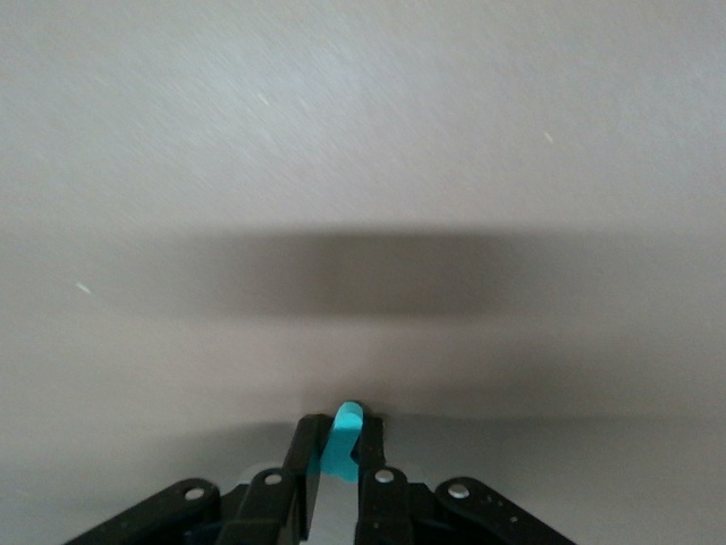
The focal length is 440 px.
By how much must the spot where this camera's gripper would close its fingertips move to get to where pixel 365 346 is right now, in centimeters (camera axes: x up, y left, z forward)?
(3.8, -1.0, -1.0)

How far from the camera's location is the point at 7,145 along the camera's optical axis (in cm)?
13.6

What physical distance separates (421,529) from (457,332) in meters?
0.066

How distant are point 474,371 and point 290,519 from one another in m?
0.080

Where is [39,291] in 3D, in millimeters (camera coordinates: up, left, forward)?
(-5, 110, 146)

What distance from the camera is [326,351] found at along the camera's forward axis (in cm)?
15.4

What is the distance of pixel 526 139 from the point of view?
14.1 centimetres

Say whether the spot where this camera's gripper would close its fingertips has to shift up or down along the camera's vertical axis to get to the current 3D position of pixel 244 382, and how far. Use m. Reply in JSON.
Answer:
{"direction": "up", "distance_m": 0.025}

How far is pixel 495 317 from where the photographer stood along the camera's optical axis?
0.503 ft

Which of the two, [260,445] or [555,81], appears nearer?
[555,81]

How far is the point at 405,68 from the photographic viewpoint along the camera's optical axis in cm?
13.5

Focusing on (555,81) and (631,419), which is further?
(631,419)

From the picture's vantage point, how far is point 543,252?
14.9 centimetres

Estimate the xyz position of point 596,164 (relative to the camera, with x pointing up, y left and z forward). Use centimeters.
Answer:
(3.7, -7.5, 14.3)

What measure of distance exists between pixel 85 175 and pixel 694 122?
19.7 centimetres

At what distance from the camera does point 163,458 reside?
0.161 m

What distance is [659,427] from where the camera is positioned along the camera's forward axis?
0.164 m

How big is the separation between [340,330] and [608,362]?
0.320ft

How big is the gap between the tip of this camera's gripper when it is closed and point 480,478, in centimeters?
5.6

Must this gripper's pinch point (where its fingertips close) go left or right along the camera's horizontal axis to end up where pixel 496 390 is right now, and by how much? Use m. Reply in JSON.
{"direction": "right", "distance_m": 0.057}

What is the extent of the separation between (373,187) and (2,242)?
12.3 cm

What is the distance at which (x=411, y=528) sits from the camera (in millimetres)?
91

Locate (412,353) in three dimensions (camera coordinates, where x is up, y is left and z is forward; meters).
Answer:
(-0.027, -0.016, 0.155)

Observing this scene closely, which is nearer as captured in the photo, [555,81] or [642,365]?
[555,81]

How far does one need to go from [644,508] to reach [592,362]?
68 millimetres
